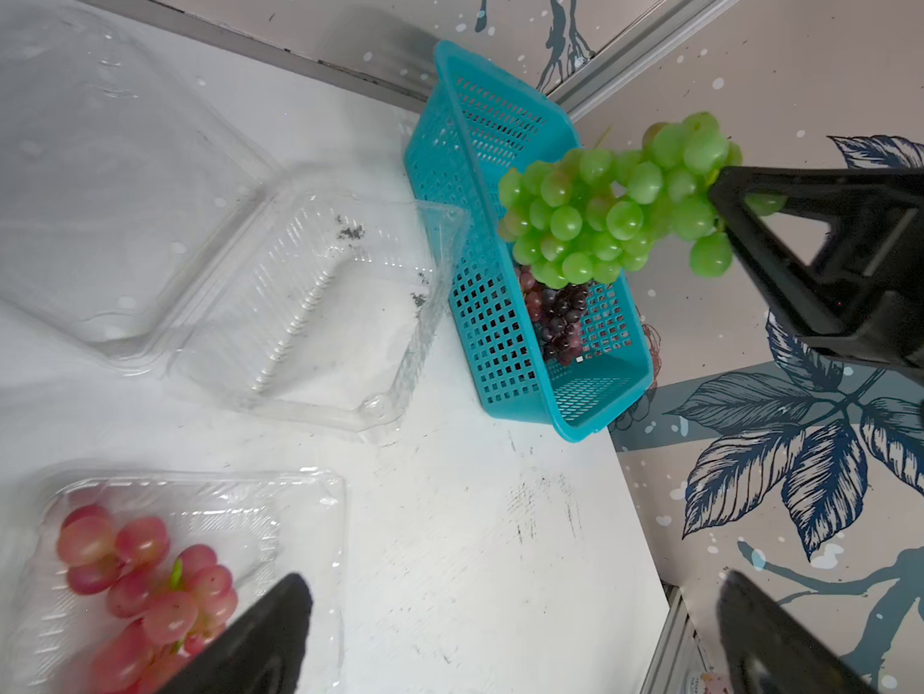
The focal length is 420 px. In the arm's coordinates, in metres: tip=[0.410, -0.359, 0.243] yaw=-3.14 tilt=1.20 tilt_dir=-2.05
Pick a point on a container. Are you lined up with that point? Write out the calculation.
Container: pixel (309, 342)
Going straight down, the gripper lands at: (219, 595)
Error right in the picture ≈ 0.026 m
Error up in the picture ≈ 0.156 m
Picture right, in the arm's axes = (cos(yaw), sin(yaw)) = (cos(-3.14), sin(-3.14)) = (-1.000, -0.002)
Picture up, in the arm's axes = (-sin(yaw), cos(yaw)) = (0.002, -1.000)
Move = error right × picture right + error up × picture up = 0.026 × (-1.000, -0.002) + 0.156 × (0.002, -1.000) = (-0.026, -0.156) m
New position = tip + move = (0.410, -0.359) + (-0.026, -0.156) = (0.384, -0.515) m
Distance to move = √((-0.026)² + (-0.156)²) = 0.158 m
Lined up (within 0.02 m)? 0.158 ≥ 0.02, so no
